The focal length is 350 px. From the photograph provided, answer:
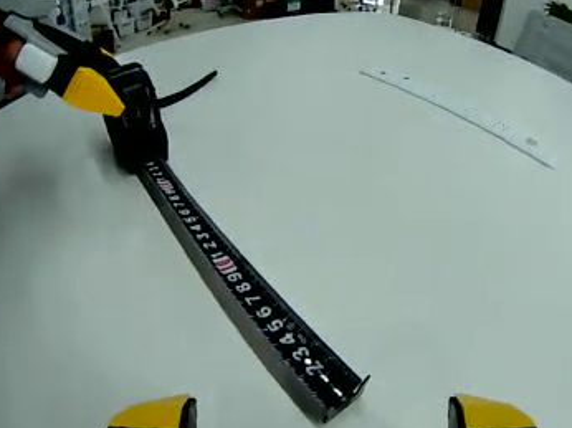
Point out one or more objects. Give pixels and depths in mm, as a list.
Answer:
- blade [245,299]: 177 mm

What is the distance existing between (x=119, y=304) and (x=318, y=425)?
0.431ft

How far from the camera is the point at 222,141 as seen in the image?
0.323m

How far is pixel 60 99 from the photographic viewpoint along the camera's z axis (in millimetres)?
467

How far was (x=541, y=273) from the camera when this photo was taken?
0.200 metres

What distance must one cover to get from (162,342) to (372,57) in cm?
55.5

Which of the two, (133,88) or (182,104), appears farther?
(182,104)

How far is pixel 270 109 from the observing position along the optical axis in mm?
374

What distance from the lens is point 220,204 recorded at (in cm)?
25.4

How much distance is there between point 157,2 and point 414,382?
5.306 metres

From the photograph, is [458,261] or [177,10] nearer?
[458,261]

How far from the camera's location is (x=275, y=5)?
4.162m

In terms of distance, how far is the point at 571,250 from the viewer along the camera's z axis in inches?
8.50

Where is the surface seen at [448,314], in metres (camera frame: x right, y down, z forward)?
(0.093, 0.058, 0.180)

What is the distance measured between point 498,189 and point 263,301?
236 millimetres

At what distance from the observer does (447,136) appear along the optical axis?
34.1 cm

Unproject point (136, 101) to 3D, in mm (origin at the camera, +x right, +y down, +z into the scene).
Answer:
(-127, -95, 264)

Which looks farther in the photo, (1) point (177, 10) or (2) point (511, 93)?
(1) point (177, 10)
